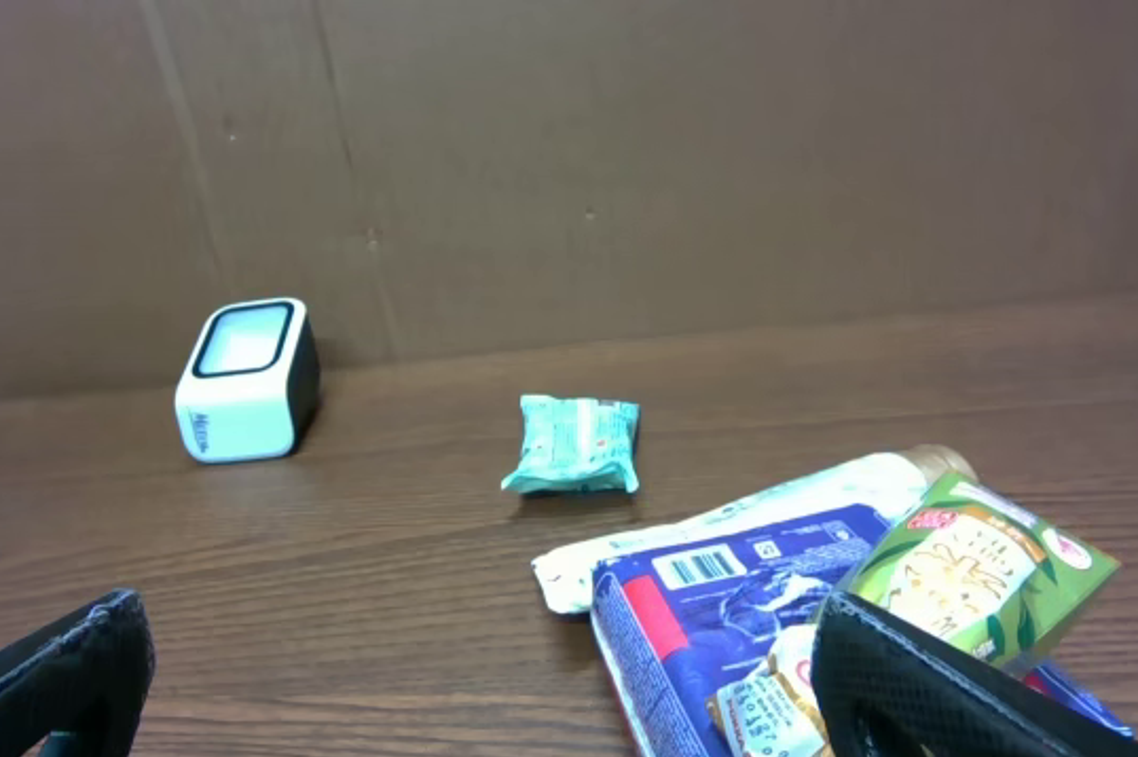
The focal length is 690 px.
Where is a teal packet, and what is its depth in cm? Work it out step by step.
Location: (580, 430)
Endpoints: (523, 445), (633, 445)
Size in pixels = 633 - 523 = 110 px
Actual size: about 6.8 cm
Depth = focal length * actual size / size in pixels = 690 * 6.8 / 110 = 42.7 cm
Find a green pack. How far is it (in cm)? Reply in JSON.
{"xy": [980, 574], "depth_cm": 19.7}
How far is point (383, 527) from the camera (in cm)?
42.4
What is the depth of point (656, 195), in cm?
56.8
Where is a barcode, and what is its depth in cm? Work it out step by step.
Location: (707, 563)
Endpoints: (660, 574), (735, 558)
Size in pixels = sqrt((735 - 660)^2 + (574 - 558)^2) = 77 px
Actual size: about 3.1 cm
Depth = focal length * actual size / size in pixels = 690 * 3.1 / 77 = 27.8 cm
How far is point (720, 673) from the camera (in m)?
0.220
